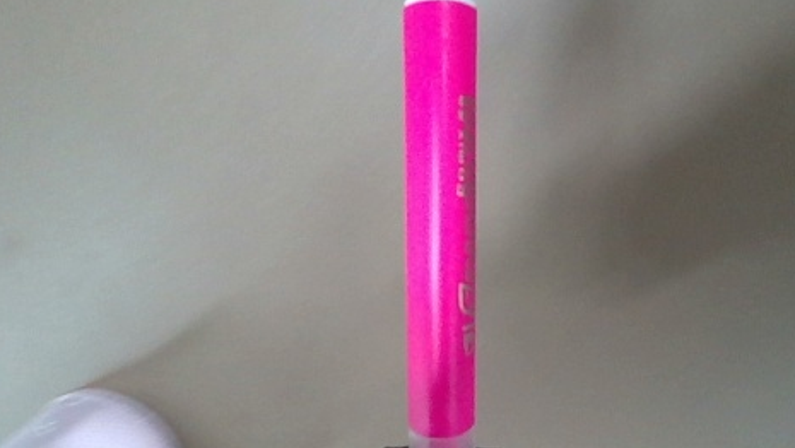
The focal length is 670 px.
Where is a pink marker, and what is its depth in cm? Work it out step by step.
Pixel: (440, 12)
Edge pixels: (407, 282), (474, 282)
Span in the image = 474 - 407 = 67 px
Real span ~ 1.3 cm
Depth = focal length * real span / span in the image = 670 * 1.3 / 67 = 13.0 cm
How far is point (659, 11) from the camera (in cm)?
21.8
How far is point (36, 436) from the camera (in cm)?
33.2
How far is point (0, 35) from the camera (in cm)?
26.5
